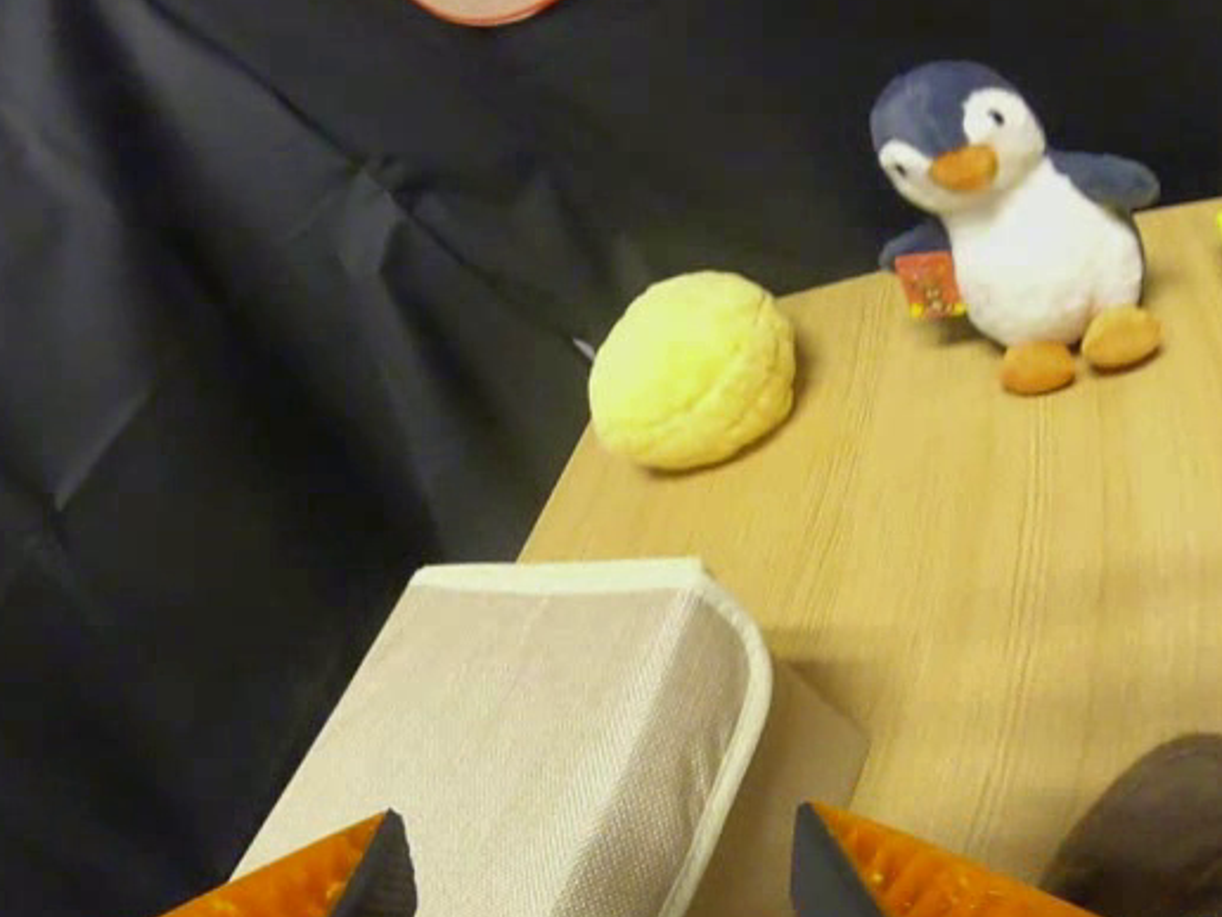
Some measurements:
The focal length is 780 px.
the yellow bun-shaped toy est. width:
15 cm
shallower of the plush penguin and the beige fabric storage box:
The beige fabric storage box
